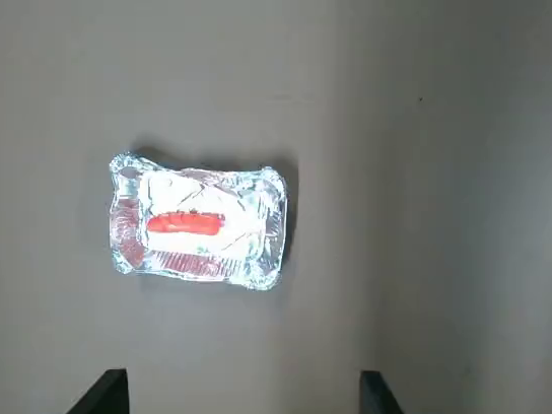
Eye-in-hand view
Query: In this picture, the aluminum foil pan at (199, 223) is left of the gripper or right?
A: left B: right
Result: A
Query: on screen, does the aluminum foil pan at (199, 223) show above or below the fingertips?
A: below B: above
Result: B
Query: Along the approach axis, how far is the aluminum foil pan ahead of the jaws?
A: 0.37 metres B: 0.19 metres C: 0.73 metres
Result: A
